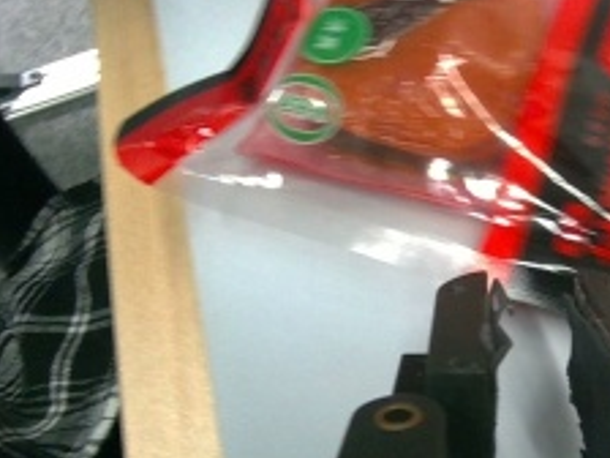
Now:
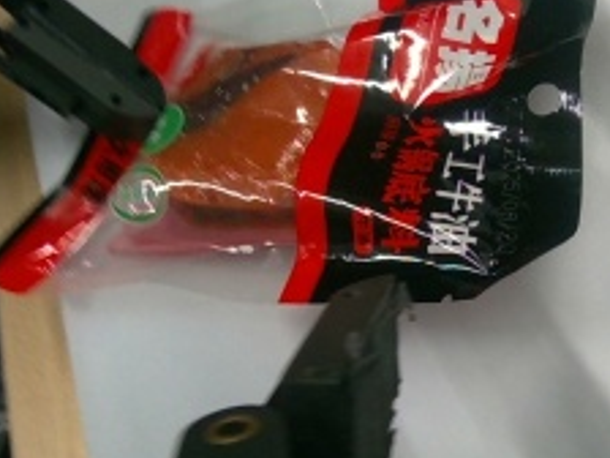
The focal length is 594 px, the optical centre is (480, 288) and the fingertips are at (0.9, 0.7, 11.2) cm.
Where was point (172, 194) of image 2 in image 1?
[347, 117]
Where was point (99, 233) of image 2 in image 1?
[244, 141]
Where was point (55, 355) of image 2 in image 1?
[167, 269]
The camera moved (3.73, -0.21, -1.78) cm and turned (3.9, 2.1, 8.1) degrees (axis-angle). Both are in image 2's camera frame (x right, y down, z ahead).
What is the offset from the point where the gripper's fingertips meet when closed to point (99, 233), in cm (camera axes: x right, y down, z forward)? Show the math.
Match in image 1: (244, 141)
Lens distortion: small
Without the rotation = (244, 141) rotated by (-3.9, -2.1, -8.1) degrees = (206, 217)
Shift in x = 206 - 99 = 107 px
Pixels from centre = 206 - 480 = -274 px
Depth = (focal length · move right - pixels from centre · move ahead) / shift = (594 · 3.73 - (-274) · (-1.78)) / 107 = (2215.62 - 487.72) / 107 = 1727.9 / 107 = 16.1 cm
Right of the camera = (x - centre x) · depth / focal length = (99 - 480) · 16.1 / 594 = -10.3 cm
Down from the camera = (y - centre y) · depth / focal length = (233 - 288) · 16.1 / 594 = -1.5 cm
From the fingertips = (right, down, depth) - fingertips = (-10.3, -1.5, 16.1) - (0.9, 0.7, 11.2) = (-11.2, -2.2, 4.9) cm
Between the fingers? no
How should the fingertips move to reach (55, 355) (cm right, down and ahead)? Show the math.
Match in image 1: (167, 269)
Lens distortion: small
Without the rotation = (167, 269) rotated by (-3.9, -2.1, -8.1) degrees = (141, 356)
Shift in x = 141 - 55 = 86 px
Pixels from centre = 141 - 480 = -339 px
Depth = (focal length · move right - pixels from centre · move ahead) / shift = (594 · 3.73 - (-339) · (-1.78)) / 86 = (2215.62 - 603.42) / 86 = 1612.2 / 86 = 18.7 cm
Right of the camera ≈ -13.5 cm
Down from the camera ≈ 2.2 cm
From the fingertips = (right, down, depth) - fingertips = (-13.5, 2.2, 18.7) - (0.9, 0.7, 11.2) = (-14.4, 1.5, 7.5) cm
Between the fingers? no
